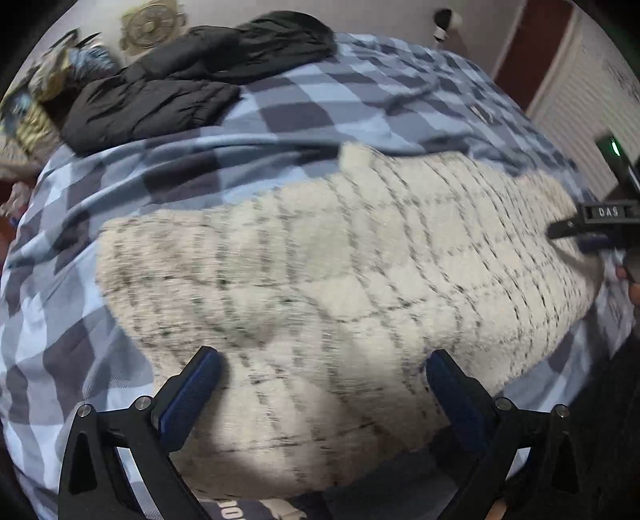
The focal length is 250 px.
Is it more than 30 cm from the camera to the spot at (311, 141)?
no
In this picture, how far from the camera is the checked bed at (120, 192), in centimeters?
approximately 17.5 cm
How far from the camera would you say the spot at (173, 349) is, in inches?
approximately 4.0 in
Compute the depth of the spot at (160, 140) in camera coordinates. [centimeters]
approximately 20.7 cm
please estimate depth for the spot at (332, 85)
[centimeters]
approximately 34.9 cm
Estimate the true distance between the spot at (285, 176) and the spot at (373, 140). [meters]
approximately 0.120 m
